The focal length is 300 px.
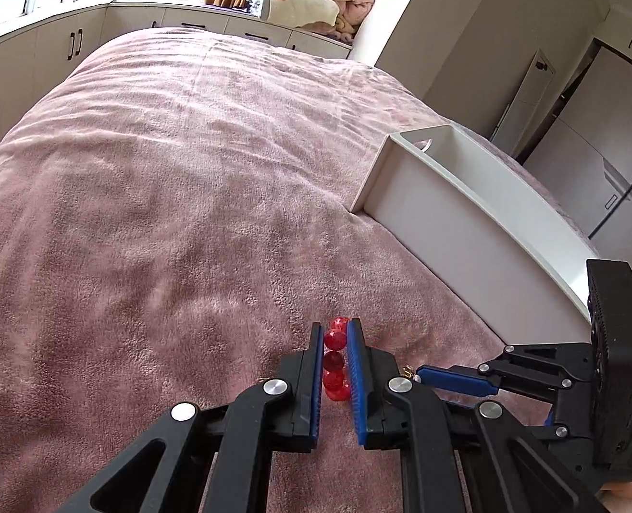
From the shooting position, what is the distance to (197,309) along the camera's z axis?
16.4cm

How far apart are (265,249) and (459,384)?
0.557ft

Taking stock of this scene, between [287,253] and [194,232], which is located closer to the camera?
[194,232]

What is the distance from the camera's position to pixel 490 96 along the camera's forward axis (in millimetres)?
1579

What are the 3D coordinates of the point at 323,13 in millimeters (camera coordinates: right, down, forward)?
(23, -1323, 1208)

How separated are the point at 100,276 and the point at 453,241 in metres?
0.285

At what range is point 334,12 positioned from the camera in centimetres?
122.3

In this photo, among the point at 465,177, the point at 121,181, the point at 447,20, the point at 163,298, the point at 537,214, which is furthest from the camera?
the point at 447,20

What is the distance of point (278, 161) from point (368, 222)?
0.371 ft

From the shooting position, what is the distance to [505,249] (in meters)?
0.218

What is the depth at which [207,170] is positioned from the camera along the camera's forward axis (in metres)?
0.239

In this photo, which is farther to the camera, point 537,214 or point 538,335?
point 537,214

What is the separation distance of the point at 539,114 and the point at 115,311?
2869 millimetres

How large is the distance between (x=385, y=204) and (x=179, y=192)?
0.650 feet

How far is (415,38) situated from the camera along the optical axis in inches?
44.85

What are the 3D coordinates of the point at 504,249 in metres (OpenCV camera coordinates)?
(0.163, -0.006, 0.220)

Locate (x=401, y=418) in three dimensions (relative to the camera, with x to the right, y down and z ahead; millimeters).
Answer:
(22, 42, 66)

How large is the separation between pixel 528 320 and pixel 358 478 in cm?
21.4

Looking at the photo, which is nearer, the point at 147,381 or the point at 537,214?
the point at 147,381

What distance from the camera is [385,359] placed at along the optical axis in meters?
0.092

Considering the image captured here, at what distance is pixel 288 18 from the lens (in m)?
1.185

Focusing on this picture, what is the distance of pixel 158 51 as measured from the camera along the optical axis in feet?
1.291

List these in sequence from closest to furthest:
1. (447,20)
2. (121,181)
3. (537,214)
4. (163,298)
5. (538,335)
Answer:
(163,298) → (121,181) → (538,335) → (537,214) → (447,20)
